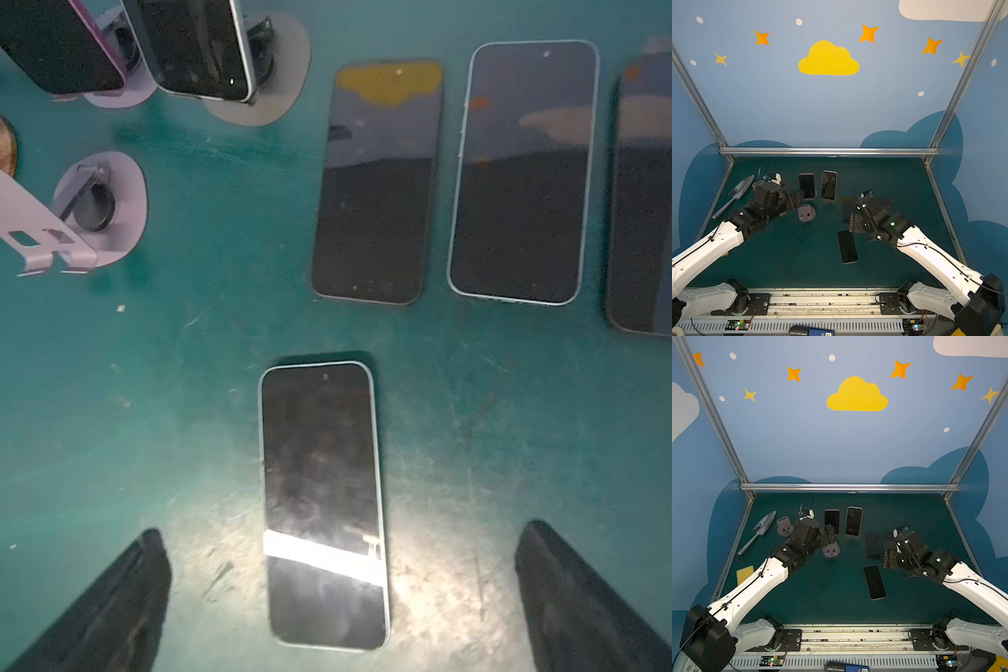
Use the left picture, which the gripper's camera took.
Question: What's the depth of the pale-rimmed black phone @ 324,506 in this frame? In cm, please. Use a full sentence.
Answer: The pale-rimmed black phone @ 324,506 sits 25.4 cm from the camera.

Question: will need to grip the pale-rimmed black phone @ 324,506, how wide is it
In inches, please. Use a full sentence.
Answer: For the pale-rimmed black phone @ 324,506, the width is 2.8 in.

